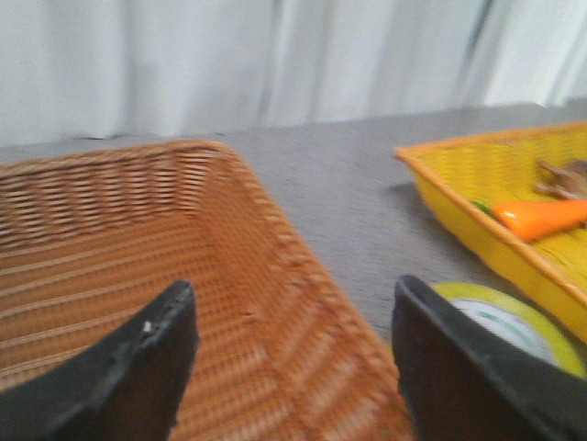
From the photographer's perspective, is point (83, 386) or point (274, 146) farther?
point (274, 146)

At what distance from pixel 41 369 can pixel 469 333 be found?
0.887ft

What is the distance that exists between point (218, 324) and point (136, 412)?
23.8 cm

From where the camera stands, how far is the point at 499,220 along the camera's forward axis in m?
0.414

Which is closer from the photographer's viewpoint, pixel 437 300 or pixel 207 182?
pixel 437 300

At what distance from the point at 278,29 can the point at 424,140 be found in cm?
25.5

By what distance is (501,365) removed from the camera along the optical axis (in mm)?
73

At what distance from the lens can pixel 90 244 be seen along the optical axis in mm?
361

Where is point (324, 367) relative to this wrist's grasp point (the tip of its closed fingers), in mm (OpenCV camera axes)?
(17, 60, 140)

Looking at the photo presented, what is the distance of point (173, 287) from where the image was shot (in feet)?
0.367

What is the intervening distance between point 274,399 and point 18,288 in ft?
0.637

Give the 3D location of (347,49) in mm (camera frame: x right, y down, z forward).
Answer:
(70, -201, 597)

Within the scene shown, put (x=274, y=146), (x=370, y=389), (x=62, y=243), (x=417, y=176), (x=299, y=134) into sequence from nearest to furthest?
(x=370, y=389) < (x=62, y=243) < (x=417, y=176) < (x=274, y=146) < (x=299, y=134)

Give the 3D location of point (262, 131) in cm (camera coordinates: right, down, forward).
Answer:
(-4.2, -9.4, 60.3)

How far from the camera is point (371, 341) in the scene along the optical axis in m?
0.242

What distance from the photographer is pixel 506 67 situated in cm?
73.7

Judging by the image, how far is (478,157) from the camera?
483mm

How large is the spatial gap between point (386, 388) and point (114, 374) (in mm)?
180

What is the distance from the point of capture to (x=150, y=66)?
51.8 centimetres

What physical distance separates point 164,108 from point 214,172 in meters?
0.191

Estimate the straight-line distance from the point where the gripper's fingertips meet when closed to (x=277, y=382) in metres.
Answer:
0.180

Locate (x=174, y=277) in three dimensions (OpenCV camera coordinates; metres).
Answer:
(-0.090, 0.057, 0.340)

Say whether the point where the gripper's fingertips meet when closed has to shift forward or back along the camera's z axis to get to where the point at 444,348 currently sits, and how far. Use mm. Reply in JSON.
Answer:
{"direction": "back", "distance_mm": 29}

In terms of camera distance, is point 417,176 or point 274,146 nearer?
point 417,176

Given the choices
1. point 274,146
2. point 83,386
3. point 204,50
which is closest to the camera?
point 83,386

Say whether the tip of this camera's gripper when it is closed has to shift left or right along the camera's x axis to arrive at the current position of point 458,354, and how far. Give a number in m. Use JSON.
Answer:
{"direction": "right", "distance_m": 0.030}

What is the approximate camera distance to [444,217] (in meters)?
0.420
